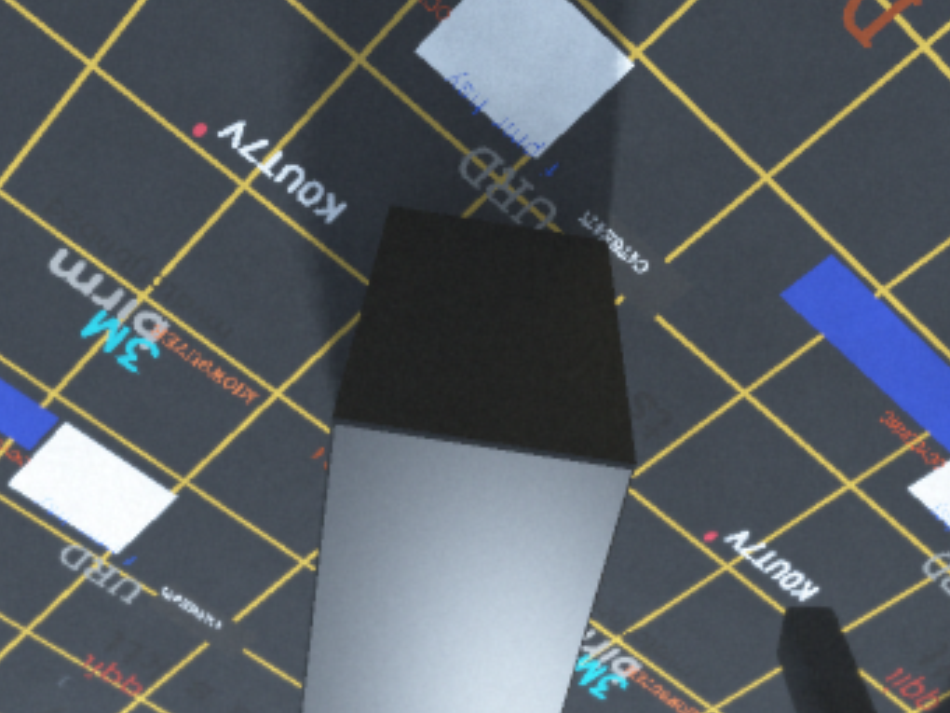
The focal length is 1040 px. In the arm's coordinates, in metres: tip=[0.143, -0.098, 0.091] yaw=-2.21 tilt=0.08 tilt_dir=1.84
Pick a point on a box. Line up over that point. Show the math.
Box: pixel (465, 504)
Going straight down, the gripper lands at: (454, 171)
Offset right in the picture: about 0.009 m
Offset up in the picture: about -0.028 m
Picture right, in the arm's axes = (cos(yaw), sin(yaw)) = (cos(-2.21), sin(-2.21)) = (-0.597, -0.803)
Picture up, in the arm's axes = (-sin(yaw), cos(yaw)) = (0.803, -0.597)
Move = offset right * picture right + offset up * picture up = 0.009 * (-0.597, -0.803) + (-0.028) * (0.803, -0.597) = (-0.028, 0.009) m
Target = tip + move = (0.143, -0.098) + (-0.028, 0.009) = (0.115, -0.089) m
Distance to move = sqrt((-0.028)^2 + 0.009^2) = 0.029 m
Already lined up (within 0.02 m)? 0.029 >= 0.02, so no
